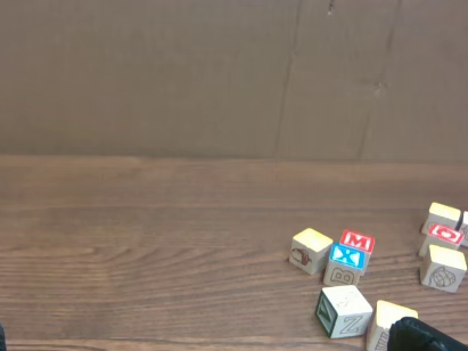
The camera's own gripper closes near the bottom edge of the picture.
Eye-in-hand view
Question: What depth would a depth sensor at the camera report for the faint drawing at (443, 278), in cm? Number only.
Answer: 35.2

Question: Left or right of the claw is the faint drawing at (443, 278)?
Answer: right

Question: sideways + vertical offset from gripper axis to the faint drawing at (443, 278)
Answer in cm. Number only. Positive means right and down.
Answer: 24.2, 14.5

